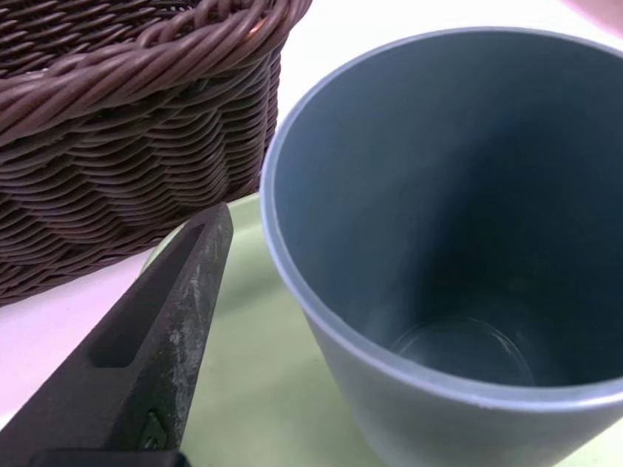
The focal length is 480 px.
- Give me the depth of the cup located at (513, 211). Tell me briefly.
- The cup located at (513, 211) lies at roughly 116 mm from the camera.
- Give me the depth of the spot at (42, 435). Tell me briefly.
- The spot at (42, 435) lies at roughly 67 mm from the camera.
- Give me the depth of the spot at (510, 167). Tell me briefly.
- The spot at (510, 167) lies at roughly 107 mm from the camera.
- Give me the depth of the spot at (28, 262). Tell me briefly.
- The spot at (28, 262) lies at roughly 185 mm from the camera.
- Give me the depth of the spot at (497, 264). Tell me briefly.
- The spot at (497, 264) lies at roughly 131 mm from the camera.
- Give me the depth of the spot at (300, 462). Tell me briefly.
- The spot at (300, 462) lies at roughly 148 mm from the camera.
